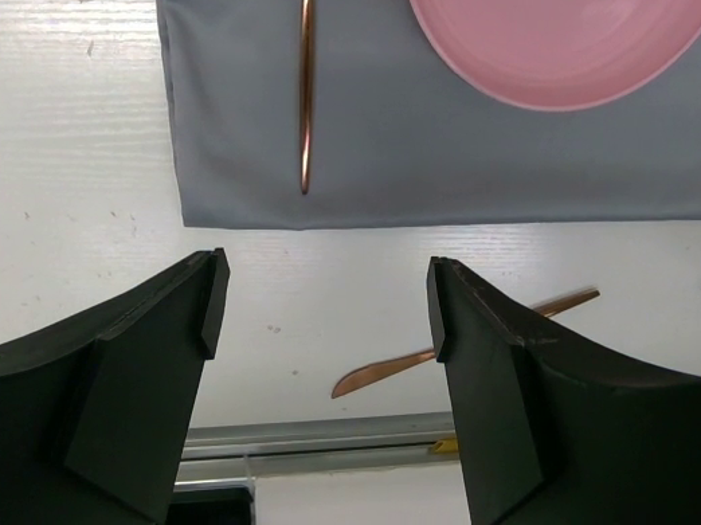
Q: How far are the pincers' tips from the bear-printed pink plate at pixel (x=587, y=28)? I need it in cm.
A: 25.9 centimeters.
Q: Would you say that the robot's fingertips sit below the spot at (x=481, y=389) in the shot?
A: No.
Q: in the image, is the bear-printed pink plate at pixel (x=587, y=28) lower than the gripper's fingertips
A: No.
